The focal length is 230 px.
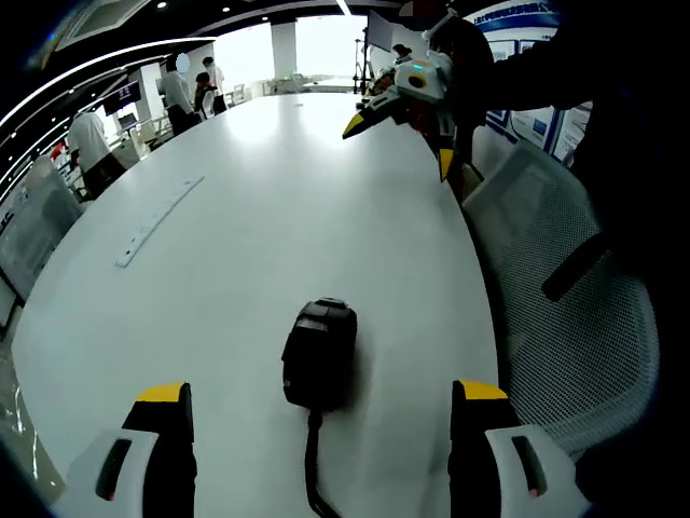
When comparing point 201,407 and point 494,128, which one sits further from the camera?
point 494,128

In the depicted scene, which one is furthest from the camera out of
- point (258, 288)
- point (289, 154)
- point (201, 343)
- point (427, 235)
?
point (289, 154)

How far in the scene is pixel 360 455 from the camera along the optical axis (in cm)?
15.6

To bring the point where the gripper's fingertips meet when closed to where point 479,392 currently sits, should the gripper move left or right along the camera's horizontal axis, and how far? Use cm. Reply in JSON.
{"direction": "right", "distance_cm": 6.4}

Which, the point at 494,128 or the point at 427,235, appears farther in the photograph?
the point at 494,128

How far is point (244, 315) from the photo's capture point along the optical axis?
0.244 metres

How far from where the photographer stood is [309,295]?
0.859 ft

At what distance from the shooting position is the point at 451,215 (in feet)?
1.200

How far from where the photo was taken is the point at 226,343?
222mm

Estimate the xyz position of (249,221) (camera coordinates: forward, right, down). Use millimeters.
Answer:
(346, -135, -84)

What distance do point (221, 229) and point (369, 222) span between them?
23.8 centimetres

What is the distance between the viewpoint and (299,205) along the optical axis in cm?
37.1

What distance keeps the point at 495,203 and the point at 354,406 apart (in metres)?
0.382

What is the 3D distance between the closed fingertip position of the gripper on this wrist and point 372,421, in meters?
0.103

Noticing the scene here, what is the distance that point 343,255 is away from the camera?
301mm

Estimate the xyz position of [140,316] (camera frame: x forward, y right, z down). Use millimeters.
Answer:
(233, -271, 60)

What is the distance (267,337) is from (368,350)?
10.5 cm

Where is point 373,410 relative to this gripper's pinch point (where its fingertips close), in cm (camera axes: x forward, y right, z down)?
(6.8, 3.4, 6.9)

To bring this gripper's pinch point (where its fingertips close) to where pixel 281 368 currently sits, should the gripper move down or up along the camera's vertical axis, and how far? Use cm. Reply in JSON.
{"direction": "down", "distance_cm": 3.5}

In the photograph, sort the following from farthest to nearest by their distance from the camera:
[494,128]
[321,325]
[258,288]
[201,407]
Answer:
1. [494,128]
2. [258,288]
3. [201,407]
4. [321,325]

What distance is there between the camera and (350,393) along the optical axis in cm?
19.4

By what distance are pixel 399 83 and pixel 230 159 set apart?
475mm

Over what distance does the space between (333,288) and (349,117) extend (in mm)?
857

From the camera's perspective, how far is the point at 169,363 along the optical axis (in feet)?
0.656

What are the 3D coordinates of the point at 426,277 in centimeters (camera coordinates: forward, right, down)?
(27.9, 12.0, 0.5)

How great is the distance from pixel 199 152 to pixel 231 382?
742mm

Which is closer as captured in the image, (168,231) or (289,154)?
(168,231)
